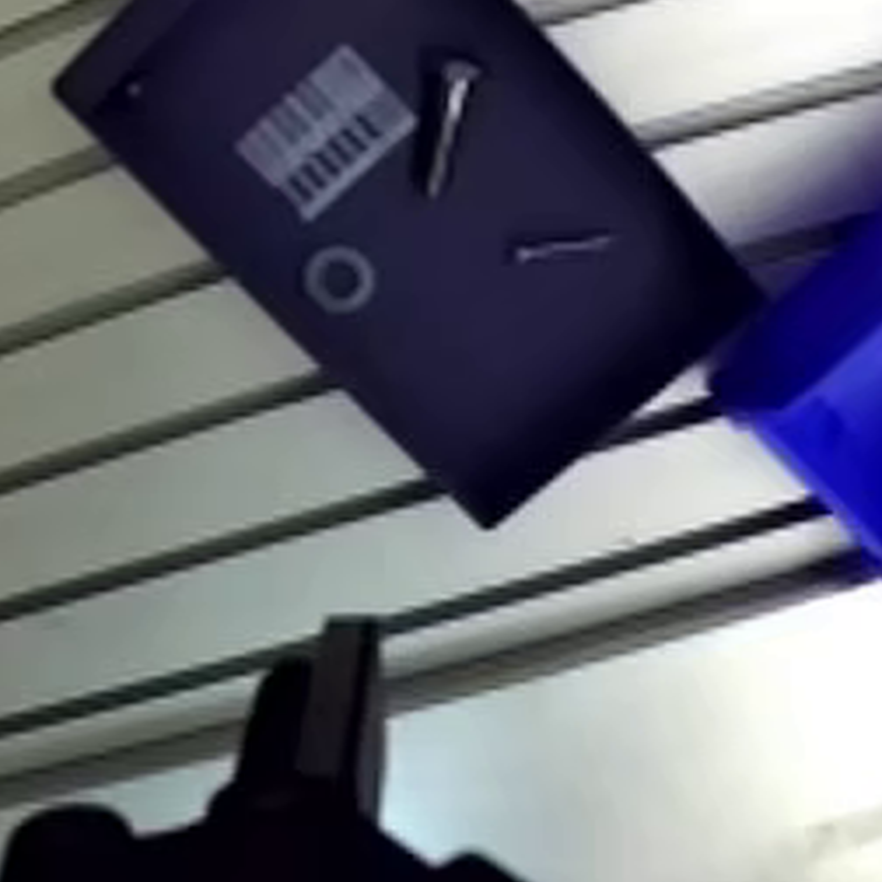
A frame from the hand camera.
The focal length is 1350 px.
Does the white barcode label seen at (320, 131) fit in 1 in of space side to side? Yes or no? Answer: no
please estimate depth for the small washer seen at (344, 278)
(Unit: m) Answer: Looks like 0.447 m.
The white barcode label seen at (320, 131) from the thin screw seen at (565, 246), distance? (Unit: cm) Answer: approx 8.9 cm
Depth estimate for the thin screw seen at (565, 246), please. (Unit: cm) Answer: It's 44.1 cm away.
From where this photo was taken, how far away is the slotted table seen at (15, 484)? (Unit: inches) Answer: Close to 19.2 in.
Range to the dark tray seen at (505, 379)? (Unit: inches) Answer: The dark tray seen at (505, 379) sits about 18.2 in away.
